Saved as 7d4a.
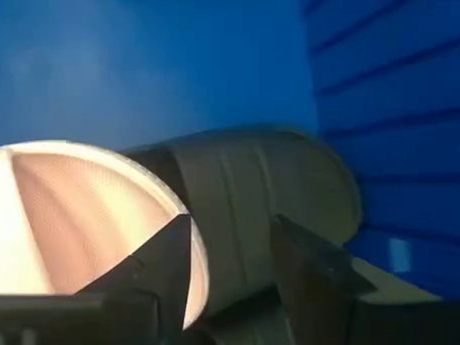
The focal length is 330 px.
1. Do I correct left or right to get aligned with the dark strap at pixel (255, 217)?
Right
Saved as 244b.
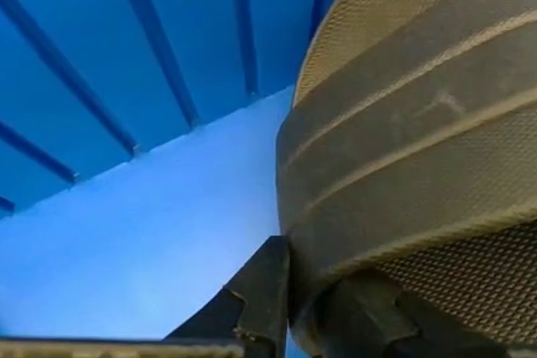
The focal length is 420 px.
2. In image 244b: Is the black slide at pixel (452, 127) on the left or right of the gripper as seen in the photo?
Right
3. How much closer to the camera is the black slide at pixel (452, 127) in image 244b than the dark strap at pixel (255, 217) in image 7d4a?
8.1 centimetres
